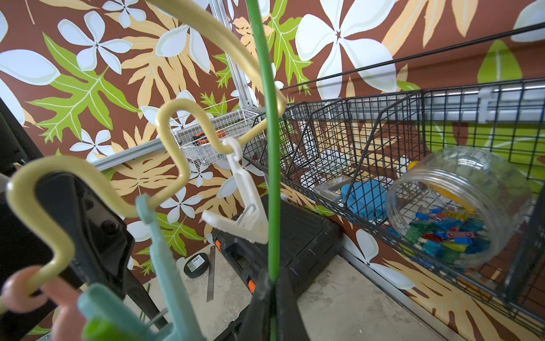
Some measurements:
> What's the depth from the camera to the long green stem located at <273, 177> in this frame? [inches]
3.0 inches
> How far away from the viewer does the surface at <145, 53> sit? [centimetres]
57.9 centimetres
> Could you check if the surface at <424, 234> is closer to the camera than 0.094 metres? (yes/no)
no
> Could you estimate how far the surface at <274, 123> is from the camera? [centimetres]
7.3 centimetres
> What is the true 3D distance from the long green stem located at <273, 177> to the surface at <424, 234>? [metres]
0.201 metres
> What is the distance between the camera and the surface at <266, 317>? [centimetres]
6.7 centimetres
